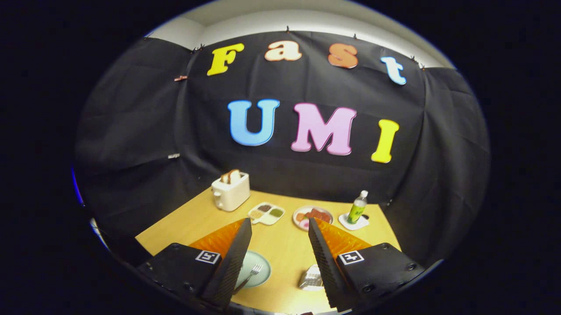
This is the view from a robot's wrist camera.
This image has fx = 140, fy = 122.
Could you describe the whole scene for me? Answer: A two-fingered gripper with orange parts and black-and-white markers reaches over a light wooden table set with a few kitchen items. Behind the table hangs a black cloth with large colourful letters on it. The view is a round, wide-angle one with dark corners.
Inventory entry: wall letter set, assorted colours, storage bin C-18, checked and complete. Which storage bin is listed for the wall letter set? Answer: The wall letter set is listed in storage bin C-18.
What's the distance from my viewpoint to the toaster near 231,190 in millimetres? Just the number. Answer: 655
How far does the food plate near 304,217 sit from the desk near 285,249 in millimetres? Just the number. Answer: 234
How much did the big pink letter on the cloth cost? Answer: The photo can't tell me that.
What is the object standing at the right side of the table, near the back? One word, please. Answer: Bottle
